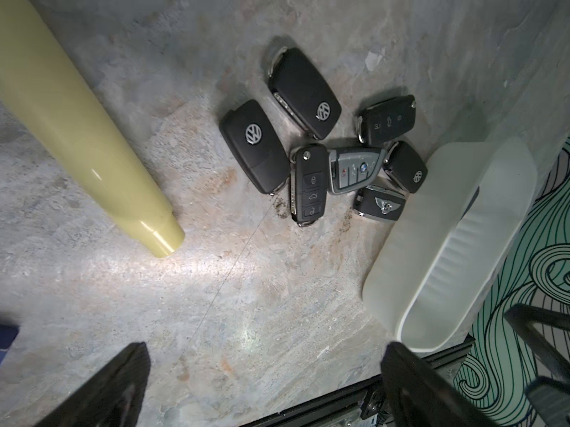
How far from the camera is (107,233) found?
0.148 metres

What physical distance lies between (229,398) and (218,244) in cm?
17.9

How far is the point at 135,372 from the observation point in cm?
7.9

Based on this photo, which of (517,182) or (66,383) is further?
(517,182)

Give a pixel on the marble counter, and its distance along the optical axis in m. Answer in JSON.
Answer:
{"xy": [184, 296], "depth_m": 0.192}

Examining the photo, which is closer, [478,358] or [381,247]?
[381,247]

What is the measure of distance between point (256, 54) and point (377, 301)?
0.270 meters

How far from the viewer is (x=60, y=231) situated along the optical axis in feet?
0.440

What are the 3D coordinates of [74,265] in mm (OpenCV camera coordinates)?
(-138, 32, 143)

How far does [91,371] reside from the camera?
16.9 centimetres

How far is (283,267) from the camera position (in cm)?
24.0

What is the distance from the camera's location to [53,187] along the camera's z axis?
0.127m

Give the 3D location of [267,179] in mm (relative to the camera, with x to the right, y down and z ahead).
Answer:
(-14, -24, 183)

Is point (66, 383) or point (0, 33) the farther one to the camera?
point (66, 383)

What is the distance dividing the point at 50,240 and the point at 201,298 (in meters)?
0.112

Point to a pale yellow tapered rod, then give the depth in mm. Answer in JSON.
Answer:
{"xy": [73, 129], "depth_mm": 104}

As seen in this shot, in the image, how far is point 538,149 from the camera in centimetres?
47.4

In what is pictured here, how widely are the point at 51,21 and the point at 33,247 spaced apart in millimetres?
116

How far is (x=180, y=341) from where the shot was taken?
0.665ft
